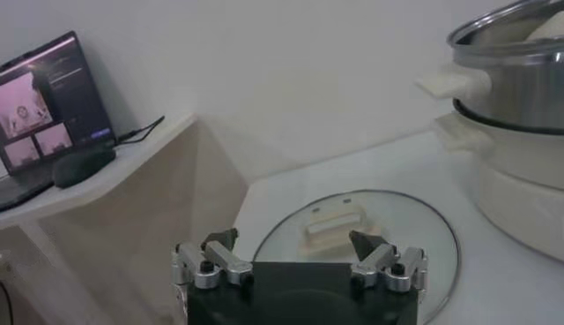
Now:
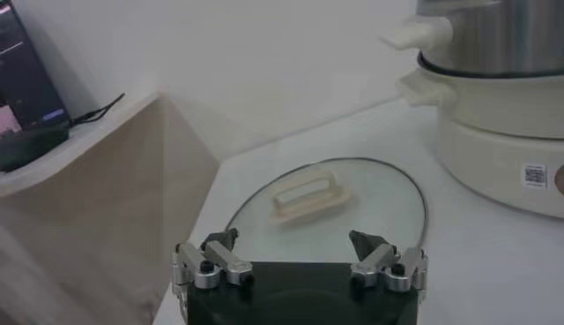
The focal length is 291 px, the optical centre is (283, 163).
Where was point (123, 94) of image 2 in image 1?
[163, 116]
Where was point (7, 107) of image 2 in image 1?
[62, 124]
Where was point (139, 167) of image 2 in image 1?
[172, 184]
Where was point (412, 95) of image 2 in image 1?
[448, 139]
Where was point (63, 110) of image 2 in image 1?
[110, 129]
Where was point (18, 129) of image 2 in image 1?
[69, 144]
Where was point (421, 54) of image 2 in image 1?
[458, 100]
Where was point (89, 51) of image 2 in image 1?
[137, 76]
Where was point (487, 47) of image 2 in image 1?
[526, 102]
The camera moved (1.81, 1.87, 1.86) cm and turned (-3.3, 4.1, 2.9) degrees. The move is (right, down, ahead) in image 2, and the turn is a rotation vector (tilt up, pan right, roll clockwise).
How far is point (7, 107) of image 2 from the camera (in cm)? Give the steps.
Same point in image 1: (62, 124)
Lens distortion: small
With the camera's turn undone = (62, 124) rotated by (3.3, -4.1, -2.9) degrees = (23, 116)
Shift in x = 23 − 7 = 16 px
Pixels from centre = 23 − 283 = -260 px
Depth = (focal length × move right − pixels from centre × move ahead) / shift = (291 × 1.81 − (-260) × 1.86) / 16 = (526.71 − (-483.6)) / 16 = 1010.31 / 16 = 63.1 cm
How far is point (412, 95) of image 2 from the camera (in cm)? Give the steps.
Same point in image 1: (448, 139)
Lens distortion: small
With the camera's turn undone = (448, 139) rotated by (3.3, -4.1, -2.9) degrees = (421, 116)
Shift in y = 116 − 95 = 21 px
Pixels from centre = 116 − 163 = -47 px
Depth = (focal length × move down − pixels from centre × move ahead) / shift = (291 × 1.87 − (-47) × 1.86) / 21 = (544.17 − (-87.42)) / 21 = 631.59 / 21 = 30.1 cm
